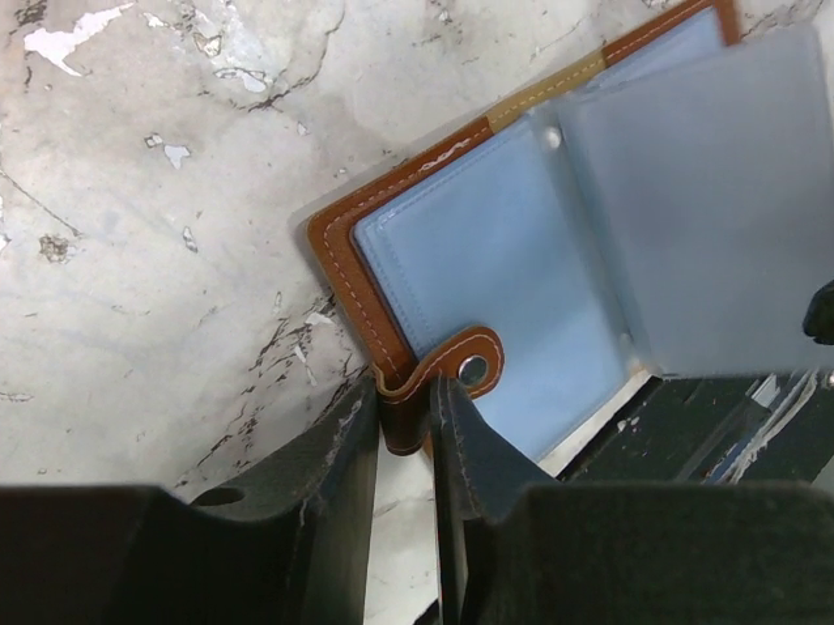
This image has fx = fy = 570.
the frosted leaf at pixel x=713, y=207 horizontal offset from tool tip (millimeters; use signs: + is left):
-81
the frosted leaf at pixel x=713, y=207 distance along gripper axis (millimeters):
35
